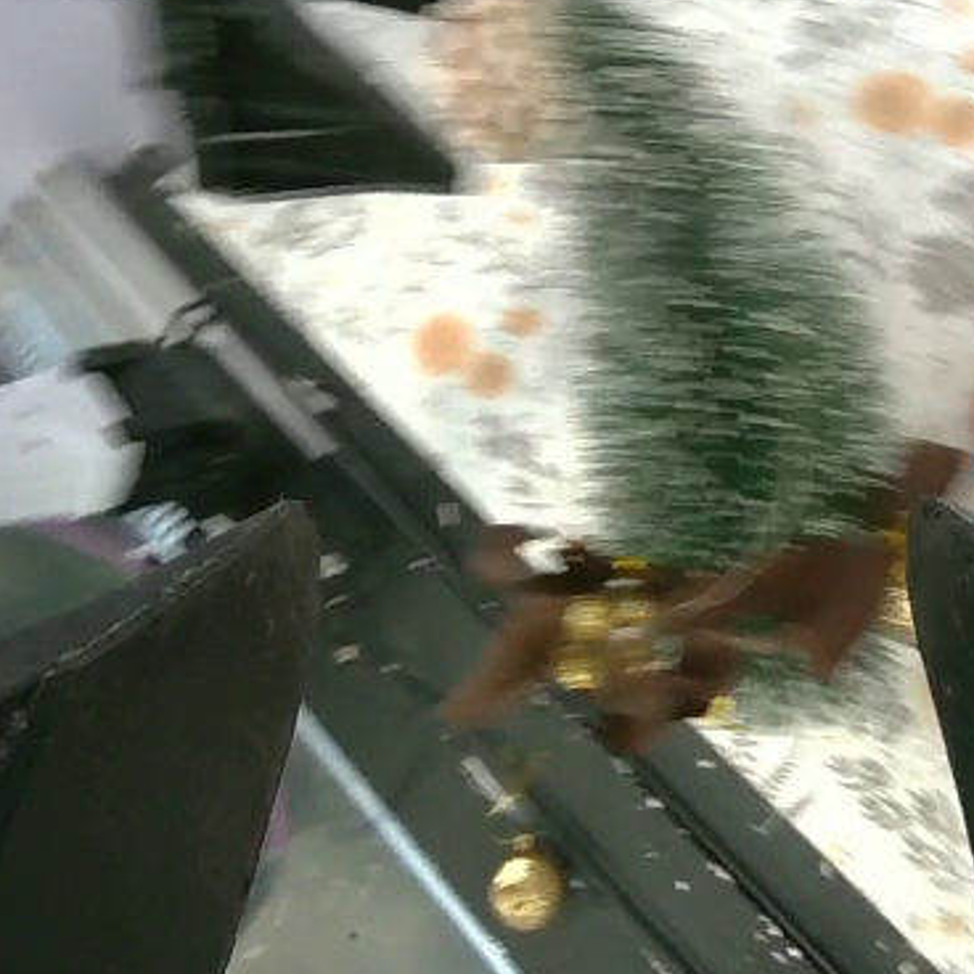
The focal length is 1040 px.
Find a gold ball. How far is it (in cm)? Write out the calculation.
Pixel: (530, 887)
Edge pixels: (503, 925), (550, 861)
Apparent span = sqrt((550 - 503)^2 + (925 - 861)^2) = 79 px
Real span ≈ 4.0 cm
Distance from the camera = focal length * real span / apparent span = 1040 * 4.0 / 79 = 52.7 cm
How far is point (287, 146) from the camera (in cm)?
30.3
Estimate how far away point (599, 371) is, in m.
0.270
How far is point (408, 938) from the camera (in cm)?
57.5
